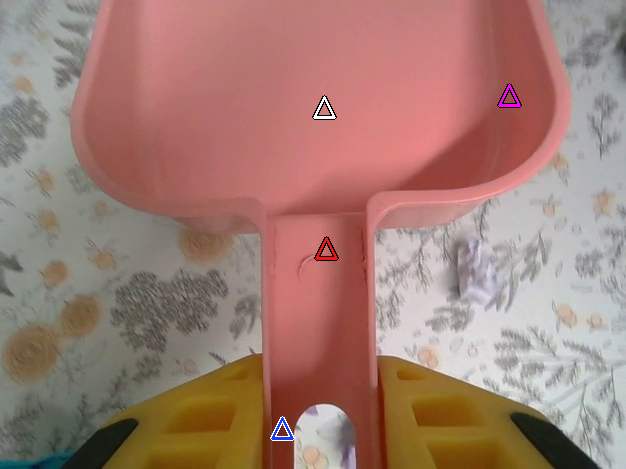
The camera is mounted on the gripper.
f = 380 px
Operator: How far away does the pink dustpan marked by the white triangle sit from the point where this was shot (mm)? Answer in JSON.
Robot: {"estimate_mm": 131}
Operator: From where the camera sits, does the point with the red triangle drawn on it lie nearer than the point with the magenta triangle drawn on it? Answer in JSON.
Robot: {"estimate": true}
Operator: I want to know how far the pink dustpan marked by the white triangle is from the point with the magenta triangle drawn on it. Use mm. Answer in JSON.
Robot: {"estimate_mm": 59}
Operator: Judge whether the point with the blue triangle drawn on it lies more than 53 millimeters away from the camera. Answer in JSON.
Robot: {"estimate": true}
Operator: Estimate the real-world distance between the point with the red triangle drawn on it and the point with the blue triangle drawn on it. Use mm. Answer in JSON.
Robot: {"estimate_mm": 40}
